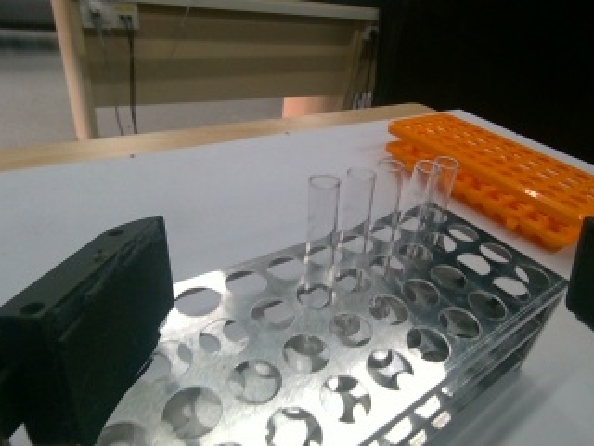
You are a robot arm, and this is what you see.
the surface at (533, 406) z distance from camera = 23 centimeters.
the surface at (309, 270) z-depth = 20 centimeters.
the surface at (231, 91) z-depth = 175 centimeters.
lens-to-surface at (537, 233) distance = 37 centimeters.
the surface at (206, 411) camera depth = 14 centimeters.
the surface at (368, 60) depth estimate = 188 centimeters.
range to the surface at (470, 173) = 41 centimeters.
